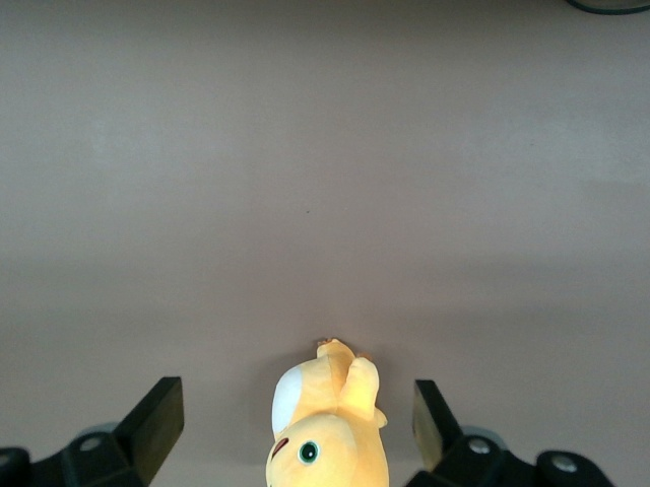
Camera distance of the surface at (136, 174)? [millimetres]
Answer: I'd estimate 527 mm.
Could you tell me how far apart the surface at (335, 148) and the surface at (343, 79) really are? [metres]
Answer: Approximately 0.086 m.
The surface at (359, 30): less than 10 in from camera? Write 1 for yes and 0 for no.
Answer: 0
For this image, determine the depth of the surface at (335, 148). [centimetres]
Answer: 51.8 cm or so.
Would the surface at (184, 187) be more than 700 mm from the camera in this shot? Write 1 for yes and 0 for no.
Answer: 0
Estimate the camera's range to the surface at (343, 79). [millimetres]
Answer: I'd estimate 508 mm.
